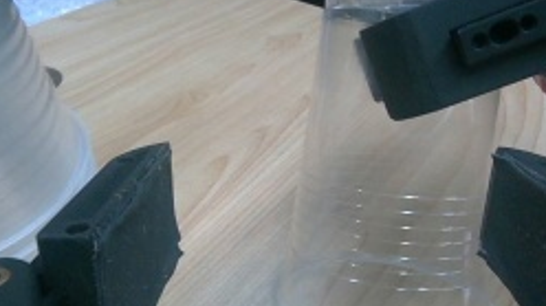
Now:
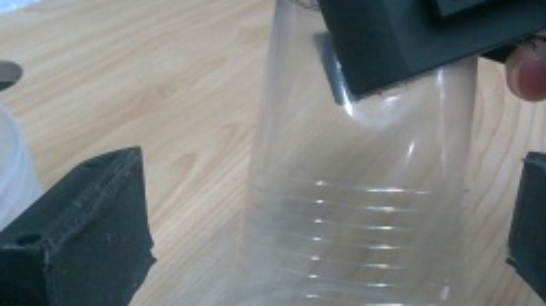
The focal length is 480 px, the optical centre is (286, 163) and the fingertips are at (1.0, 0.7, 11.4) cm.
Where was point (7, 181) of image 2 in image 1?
[78, 179]
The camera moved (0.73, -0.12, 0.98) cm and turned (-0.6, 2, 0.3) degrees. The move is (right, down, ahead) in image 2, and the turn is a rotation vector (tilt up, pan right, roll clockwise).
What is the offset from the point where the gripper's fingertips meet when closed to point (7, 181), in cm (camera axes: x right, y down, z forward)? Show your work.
In image 1: (78, 179)
Lens distortion: small
Corrected for the turn = (78, 179) rotated by (0.6, -2, -0.3) degrees = (58, 175)
Disparity in x = 58 - 7 = 51 px
Pixels from centre = 58 - 286 = -228 px
Depth = (focal length * move right - pixels from centre * move ahead) / disparity = (480 * 0.73 - (-228) * 0.98) / 51 = (350.4 - (-223.44)) / 51 = 573.84 / 51 = 11.3 cm
Right of the camera = (x - centre x) * depth / focal length = (7 - 286) * 11.3 / 480 = -6.6 cm
Down from the camera = (y - centre y) * depth / focal length = (181 - 163) * 11.3 / 480 = 0.4 cm
Offset = (right, down, depth) - fingertips = (-6.6, 0.4, 11.3) - (1.0, 0.7, 11.4) = (-7.6, -0.3, -0.1) cm
Between the fingers? no
